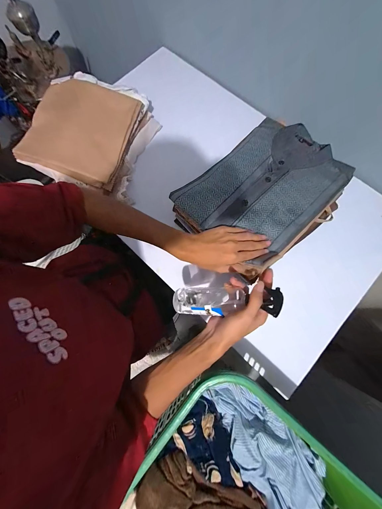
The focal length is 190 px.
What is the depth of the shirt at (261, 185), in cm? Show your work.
Endpoints: (303, 125), (196, 231)
Real span ≈ 32.9 cm
Span in pixels = √((303 - 196)² + (231 - 125)²) = 151 px
Distance from the camera = focal length · real span / span in pixels = 190 · 32.9 / 151 = 41.4 cm
